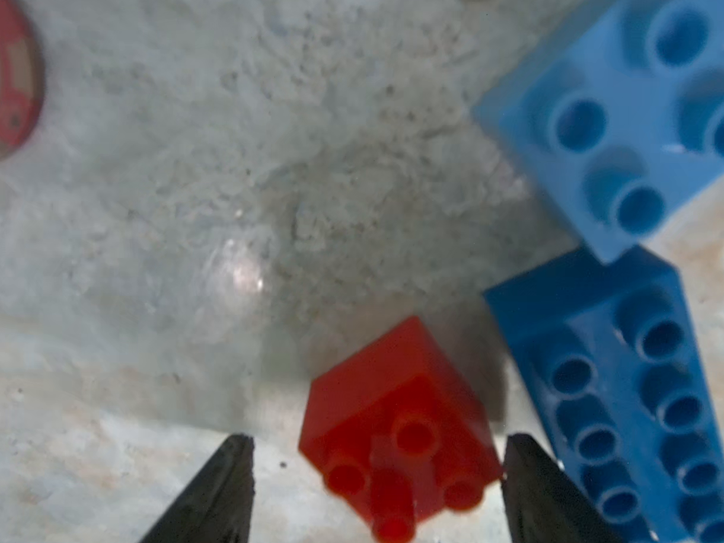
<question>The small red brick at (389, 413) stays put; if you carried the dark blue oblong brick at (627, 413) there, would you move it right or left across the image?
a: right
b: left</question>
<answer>b</answer>
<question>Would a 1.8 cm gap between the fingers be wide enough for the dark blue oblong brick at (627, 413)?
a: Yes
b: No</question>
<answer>b</answer>
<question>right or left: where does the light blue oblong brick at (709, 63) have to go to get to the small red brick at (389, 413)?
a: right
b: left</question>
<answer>b</answer>
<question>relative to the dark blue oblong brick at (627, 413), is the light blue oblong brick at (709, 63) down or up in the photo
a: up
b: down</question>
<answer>a</answer>
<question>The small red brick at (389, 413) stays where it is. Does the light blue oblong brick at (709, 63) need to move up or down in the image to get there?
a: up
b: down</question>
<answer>b</answer>
